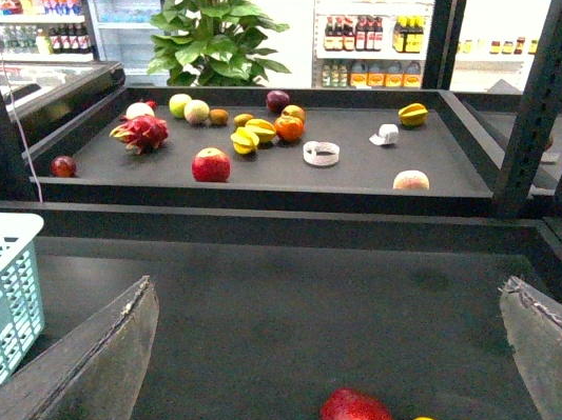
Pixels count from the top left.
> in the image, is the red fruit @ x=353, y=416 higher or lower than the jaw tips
lower
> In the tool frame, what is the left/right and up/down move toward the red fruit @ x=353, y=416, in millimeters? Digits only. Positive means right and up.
[69, -391]
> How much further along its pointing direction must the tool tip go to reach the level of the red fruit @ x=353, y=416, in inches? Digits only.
8.2
